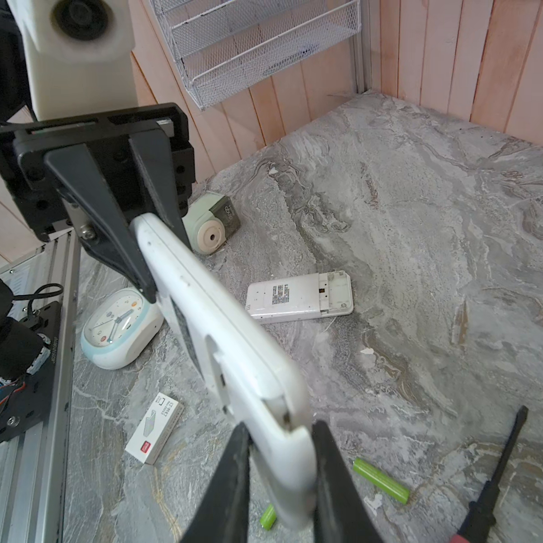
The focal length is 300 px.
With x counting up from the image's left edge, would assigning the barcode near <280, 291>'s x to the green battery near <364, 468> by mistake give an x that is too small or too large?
too small
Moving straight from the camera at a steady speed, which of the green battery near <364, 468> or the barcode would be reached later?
the barcode
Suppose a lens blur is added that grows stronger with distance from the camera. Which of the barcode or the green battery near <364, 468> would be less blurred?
the green battery
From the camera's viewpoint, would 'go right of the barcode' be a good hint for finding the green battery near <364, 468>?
yes
